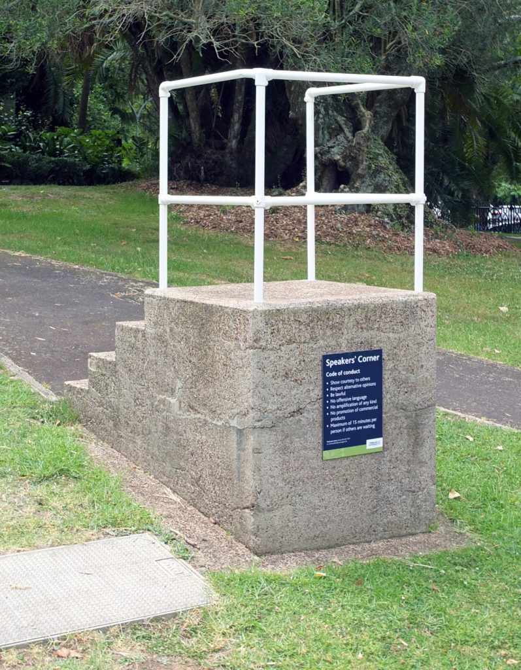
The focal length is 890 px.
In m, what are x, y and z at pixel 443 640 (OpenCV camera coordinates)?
(0.70, 1.18, 3.44)

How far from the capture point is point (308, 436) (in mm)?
4195

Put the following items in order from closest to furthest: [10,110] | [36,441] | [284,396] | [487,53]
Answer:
[284,396] < [36,441] < [487,53] < [10,110]

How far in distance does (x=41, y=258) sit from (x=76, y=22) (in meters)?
4.77

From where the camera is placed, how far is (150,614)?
3.46 m

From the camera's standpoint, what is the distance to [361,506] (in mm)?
4375

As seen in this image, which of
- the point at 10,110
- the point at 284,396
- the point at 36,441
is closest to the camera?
the point at 284,396

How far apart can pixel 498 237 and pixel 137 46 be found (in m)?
9.82

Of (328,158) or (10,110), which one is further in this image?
(10,110)

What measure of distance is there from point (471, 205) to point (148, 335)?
66.9 feet

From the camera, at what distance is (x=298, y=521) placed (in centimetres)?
423

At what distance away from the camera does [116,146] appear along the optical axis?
83.6 ft

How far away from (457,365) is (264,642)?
532cm

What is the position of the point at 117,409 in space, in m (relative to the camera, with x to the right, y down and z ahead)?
(-0.86, 0.45, 5.37)

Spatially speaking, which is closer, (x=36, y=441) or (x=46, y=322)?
(x=36, y=441)

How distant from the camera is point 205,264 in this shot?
13.0 metres

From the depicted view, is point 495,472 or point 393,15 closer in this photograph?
point 495,472

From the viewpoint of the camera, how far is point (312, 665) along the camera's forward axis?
320 centimetres

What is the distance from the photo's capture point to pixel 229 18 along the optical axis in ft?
43.3

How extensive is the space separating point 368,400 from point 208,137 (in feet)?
60.4

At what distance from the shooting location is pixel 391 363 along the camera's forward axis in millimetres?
4391

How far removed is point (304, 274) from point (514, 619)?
932 centimetres

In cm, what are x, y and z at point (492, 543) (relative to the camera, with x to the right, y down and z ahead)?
(115, 103, 442)
